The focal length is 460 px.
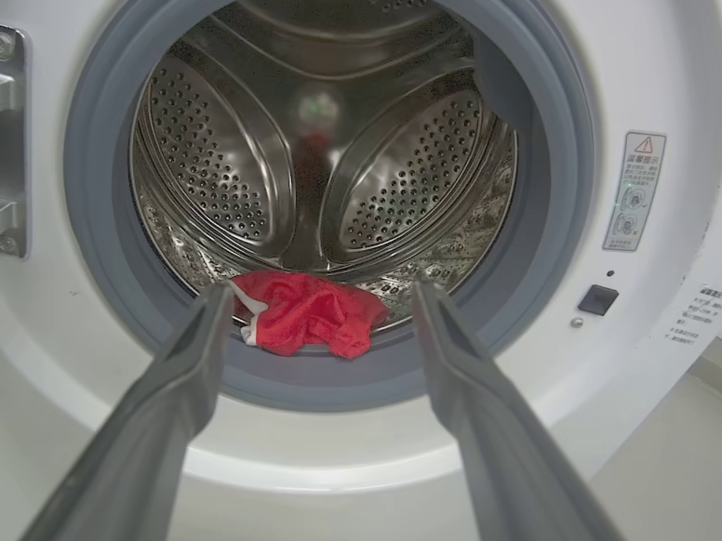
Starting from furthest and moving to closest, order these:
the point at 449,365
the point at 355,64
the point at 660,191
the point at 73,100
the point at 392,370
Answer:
the point at 355,64 → the point at 392,370 → the point at 660,191 → the point at 73,100 → the point at 449,365

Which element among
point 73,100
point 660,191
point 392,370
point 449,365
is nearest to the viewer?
point 449,365

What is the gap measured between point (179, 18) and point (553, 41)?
207 millimetres

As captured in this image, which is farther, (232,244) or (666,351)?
(232,244)

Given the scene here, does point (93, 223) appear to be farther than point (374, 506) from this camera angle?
No

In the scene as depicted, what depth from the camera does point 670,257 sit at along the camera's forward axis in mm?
336

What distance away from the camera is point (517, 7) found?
25.3 centimetres

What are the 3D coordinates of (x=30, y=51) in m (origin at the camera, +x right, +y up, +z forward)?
(-0.186, 0.123, 0.242)

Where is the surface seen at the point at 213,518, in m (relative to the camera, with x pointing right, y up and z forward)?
(-0.142, -0.240, 0.432)

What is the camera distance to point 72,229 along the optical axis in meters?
0.297

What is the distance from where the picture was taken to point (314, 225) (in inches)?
29.04

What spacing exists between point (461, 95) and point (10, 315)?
23.78 inches

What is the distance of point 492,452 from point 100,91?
28.5 centimetres

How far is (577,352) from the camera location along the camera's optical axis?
0.385 meters

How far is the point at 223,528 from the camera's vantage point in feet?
1.446

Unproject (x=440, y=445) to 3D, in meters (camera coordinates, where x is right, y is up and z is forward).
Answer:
(0.072, -0.162, 0.428)

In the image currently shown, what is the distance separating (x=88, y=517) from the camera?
57mm

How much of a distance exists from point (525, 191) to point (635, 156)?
0.079 meters

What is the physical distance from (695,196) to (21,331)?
48.6cm

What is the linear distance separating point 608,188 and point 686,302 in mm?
109

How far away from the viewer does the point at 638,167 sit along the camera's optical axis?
310 millimetres

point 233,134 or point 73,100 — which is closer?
point 73,100

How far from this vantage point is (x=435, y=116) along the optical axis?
26.70 inches
